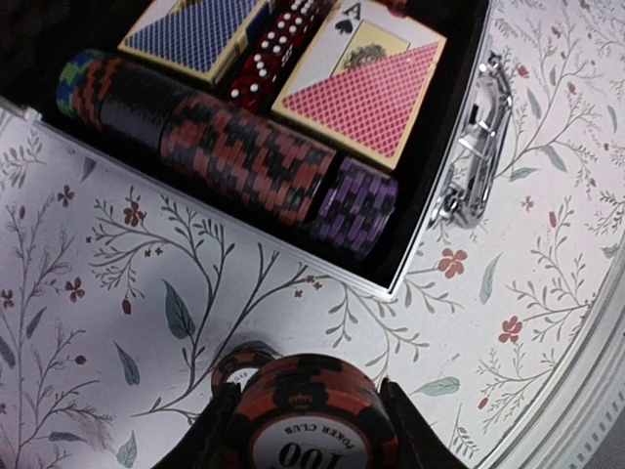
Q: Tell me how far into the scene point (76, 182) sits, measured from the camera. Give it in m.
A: Around 0.160 m
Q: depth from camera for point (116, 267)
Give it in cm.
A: Around 15.9 cm
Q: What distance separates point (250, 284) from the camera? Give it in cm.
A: Around 16.5 cm
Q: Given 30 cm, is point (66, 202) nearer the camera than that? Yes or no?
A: Yes
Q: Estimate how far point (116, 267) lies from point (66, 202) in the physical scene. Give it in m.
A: Around 0.052 m
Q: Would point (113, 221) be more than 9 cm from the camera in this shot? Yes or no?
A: Yes
